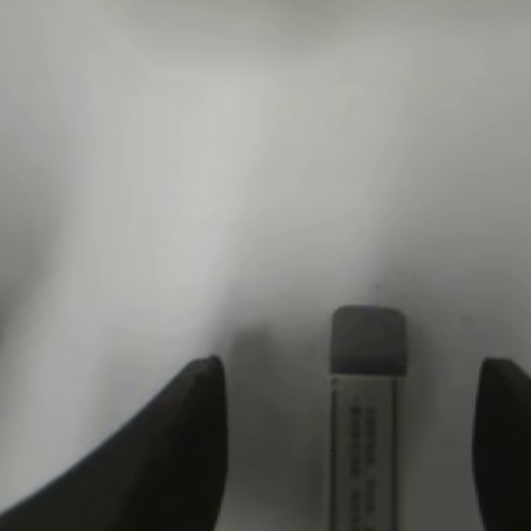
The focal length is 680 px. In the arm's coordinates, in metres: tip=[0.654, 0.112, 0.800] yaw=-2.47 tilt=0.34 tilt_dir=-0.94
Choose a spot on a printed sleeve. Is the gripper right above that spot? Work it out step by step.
Printed sleeve: pixel (367, 453)
Spot straight below the gripper: (347, 409)
Error right in the picture ≈ 0.005 m
Error up in the picture ≈ -0.009 m
Picture right, in the arm's axes = (cos(yaw), sin(yaw)) = (cos(-2.47), sin(-2.47)) = (-0.783, -0.622)
Picture up, in the arm's axes = (-sin(yaw), cos(yaw)) = (0.622, -0.783)
Move = error right × picture right + error up × picture up = 0.005 × (-0.783, -0.622) + (-0.009) × (0.622, -0.783) = (-0.010, 0.004) m
Goal = tip + move = (0.654, 0.112) + (-0.010, 0.004) = (0.644, 0.116) m
Length of the move = √((-0.010)² + 0.004²) = 0.011 m
Lined up (within 0.02 m)? 0.011 < 0.02, so yes
